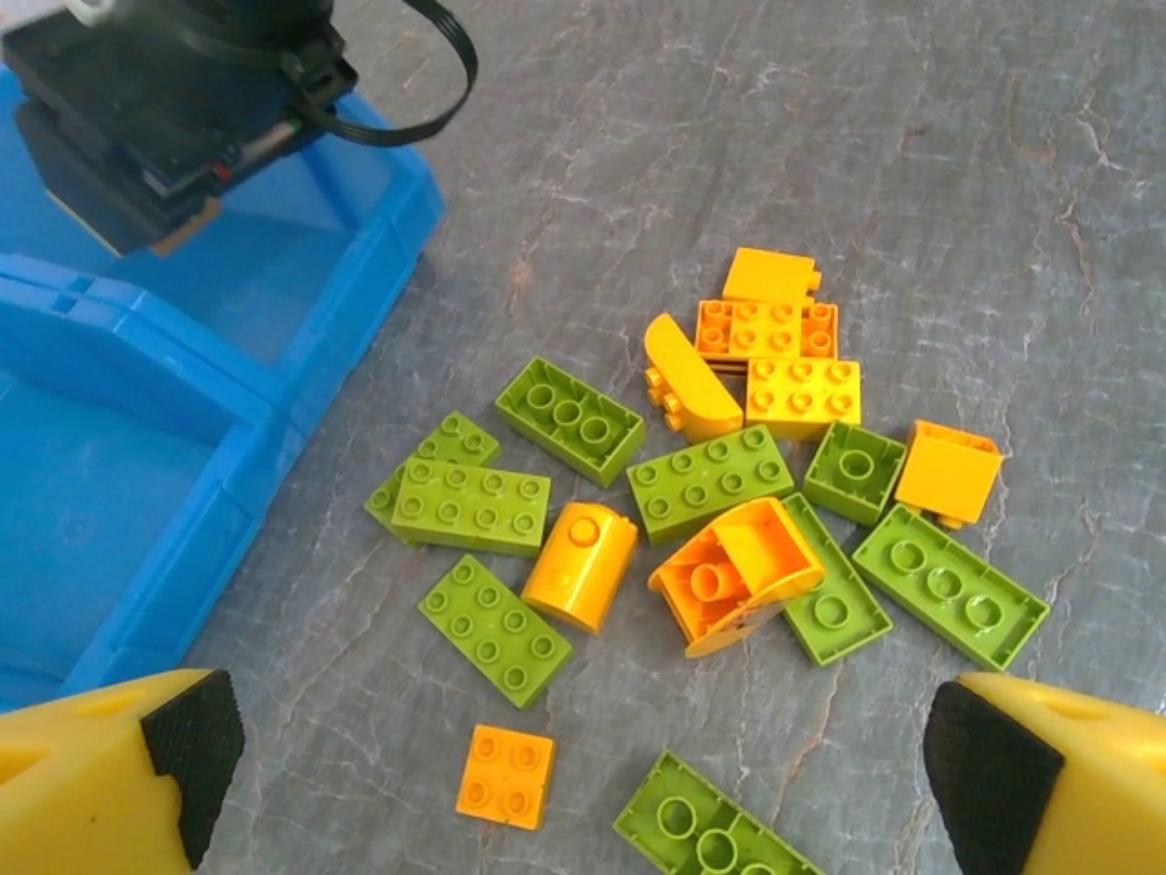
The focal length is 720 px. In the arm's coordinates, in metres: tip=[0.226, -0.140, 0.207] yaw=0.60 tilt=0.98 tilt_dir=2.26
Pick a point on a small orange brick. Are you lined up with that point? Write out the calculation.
Small orange brick: pixel (505, 775)
Where the gripper would land if it went straight down: (661, 794)
Gap right in the picture ≈ -0.058 m
Gap up in the picture ≈ 0.007 m
Picture right, in the arm's axes = (cos(yaw), sin(yaw)) = (cos(0.60), sin(0.60)) = (0.825, 0.565)
Picture up, in the arm's axes = (-sin(yaw), cos(yaw)) = (-0.565, 0.825)
Move = gap right · picture right + gap up · picture up = -0.058 · (0.825, 0.565) + 0.007 · (-0.565, 0.825) = (-0.052, -0.027) m
Goal = tip + move = (0.226, -0.140) + (-0.052, -0.027) = (0.174, -0.167) m
Length of the move = √((-0.052)² + (-0.027)²) = 0.059 m
Lined up (within 0.02 m)? 0.059 ≥ 0.02, so no
